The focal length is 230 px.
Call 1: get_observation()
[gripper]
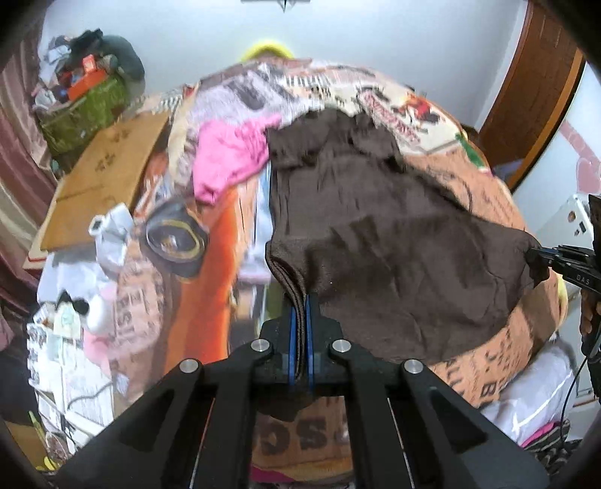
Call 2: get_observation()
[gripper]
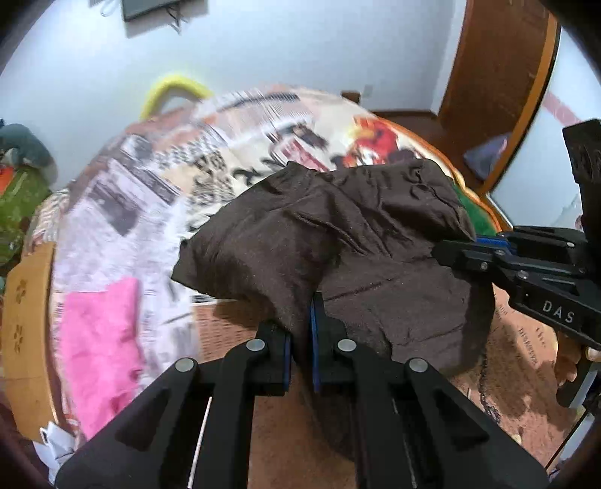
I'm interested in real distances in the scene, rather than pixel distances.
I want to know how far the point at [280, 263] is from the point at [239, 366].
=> About 56 mm
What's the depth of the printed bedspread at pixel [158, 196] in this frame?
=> About 377 mm
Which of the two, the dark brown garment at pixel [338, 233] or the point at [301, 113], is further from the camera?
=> The point at [301, 113]
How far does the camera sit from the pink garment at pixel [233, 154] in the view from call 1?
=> About 435 mm
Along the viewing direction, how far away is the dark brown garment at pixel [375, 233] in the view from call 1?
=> About 217 mm
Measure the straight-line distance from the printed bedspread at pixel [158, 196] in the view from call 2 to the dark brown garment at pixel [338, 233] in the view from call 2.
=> About 391 mm
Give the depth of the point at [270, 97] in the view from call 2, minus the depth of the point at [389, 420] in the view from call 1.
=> 417 mm
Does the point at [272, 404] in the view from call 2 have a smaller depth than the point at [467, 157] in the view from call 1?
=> Yep
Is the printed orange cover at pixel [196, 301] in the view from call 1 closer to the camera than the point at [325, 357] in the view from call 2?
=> Nope
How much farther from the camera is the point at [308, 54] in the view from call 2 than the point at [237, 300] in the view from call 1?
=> 825 mm
